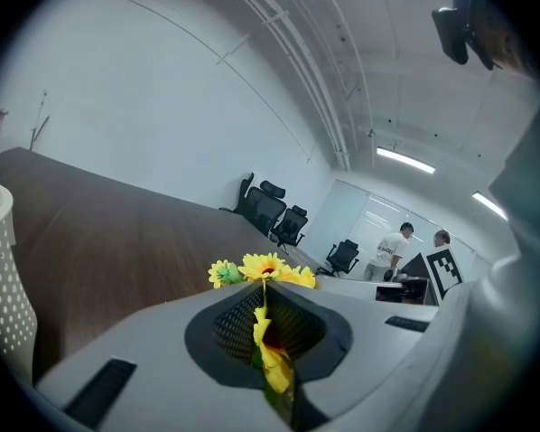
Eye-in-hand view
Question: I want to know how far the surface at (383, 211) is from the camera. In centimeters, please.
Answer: 279.9cm

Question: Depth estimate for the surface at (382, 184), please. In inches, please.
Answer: 112.5in

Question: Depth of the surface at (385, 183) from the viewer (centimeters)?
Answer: 282.1cm

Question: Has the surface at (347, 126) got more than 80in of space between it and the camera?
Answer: yep

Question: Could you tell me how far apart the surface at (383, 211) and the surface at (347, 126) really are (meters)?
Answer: 2.248m

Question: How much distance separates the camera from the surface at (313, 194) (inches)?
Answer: 141.3in

